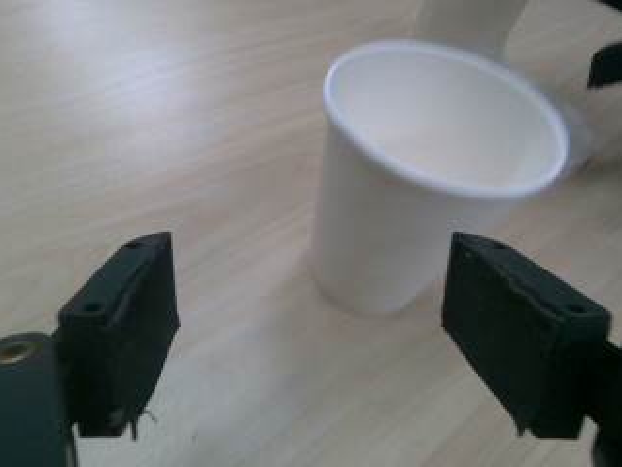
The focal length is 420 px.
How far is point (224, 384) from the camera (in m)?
0.167
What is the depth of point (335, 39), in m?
0.334
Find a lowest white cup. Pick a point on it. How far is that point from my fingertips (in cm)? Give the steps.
Where the fingertips would meet: pixel (304, 261), depth ≈ 11.4 cm
Lowest white cup: pixel (448, 143), depth ≈ 16.6 cm
Ahead = object depth - fingertip depth = 16.6 - 11.4 = 5.2 cm
Right of the fingertips ≈ 6.1 cm
Down from the fingertips ≈ -4.3 cm
Distance = √(ahead² + right² + down²) = √(5.2² + 6.1² + (-4.3)²) = 9.1 cm
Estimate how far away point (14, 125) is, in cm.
23.8
